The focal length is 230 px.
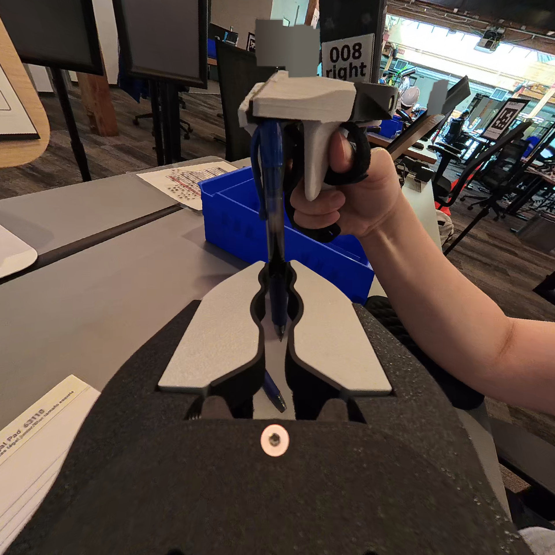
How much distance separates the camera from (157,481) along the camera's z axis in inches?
1.70

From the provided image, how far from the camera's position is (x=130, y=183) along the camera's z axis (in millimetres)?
493

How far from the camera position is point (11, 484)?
162mm

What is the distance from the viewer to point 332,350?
0.245ft

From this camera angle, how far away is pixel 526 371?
9.43 inches

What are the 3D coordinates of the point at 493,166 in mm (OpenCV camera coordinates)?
(3375, -1738, 3642)

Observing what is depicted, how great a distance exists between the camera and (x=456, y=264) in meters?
2.20

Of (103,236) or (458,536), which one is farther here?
(103,236)

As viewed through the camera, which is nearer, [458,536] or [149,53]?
[458,536]

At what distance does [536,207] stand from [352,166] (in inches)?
250.40

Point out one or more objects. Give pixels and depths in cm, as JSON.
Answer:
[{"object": "printed sheet", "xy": [186, 180], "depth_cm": 56.9}, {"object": "grey table", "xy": [90, 285], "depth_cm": 29.1}, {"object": "blue pen", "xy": [275, 195], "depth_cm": 11.5}, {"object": "blue bin", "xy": [240, 222], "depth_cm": 34.7}, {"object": "white lined notepad", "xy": [35, 435], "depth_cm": 18.3}]

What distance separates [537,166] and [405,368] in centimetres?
548.6

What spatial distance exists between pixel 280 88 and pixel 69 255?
14.32 inches

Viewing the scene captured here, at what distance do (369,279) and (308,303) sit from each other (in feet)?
0.76

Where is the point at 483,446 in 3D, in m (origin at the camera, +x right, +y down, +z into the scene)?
(0.234, 0.193, 0.265)

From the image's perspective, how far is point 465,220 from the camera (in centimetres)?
316.5

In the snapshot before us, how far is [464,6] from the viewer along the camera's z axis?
12.399 ft

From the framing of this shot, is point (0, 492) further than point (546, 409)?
No
